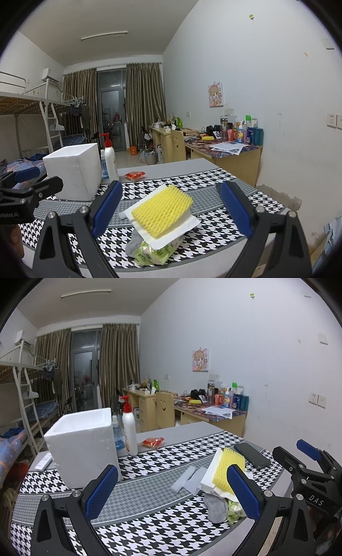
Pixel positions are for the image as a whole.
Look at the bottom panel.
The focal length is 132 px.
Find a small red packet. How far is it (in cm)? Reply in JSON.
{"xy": [153, 442], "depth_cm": 48.3}
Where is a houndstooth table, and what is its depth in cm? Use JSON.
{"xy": [150, 517], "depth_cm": 21.8}
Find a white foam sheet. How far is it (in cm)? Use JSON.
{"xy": [210, 475], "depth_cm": 24.0}
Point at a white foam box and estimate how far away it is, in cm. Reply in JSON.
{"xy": [83, 447], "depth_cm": 23.6}
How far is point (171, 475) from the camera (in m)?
0.35
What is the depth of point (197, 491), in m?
0.29
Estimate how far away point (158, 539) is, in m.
0.17
